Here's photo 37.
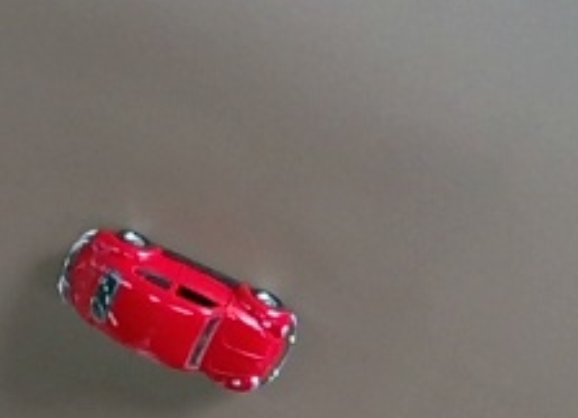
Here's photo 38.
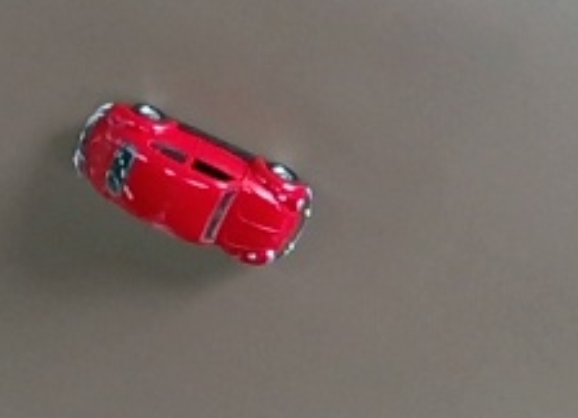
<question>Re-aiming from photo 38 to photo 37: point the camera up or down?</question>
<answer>up</answer>
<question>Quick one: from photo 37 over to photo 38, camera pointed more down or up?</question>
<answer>down</answer>
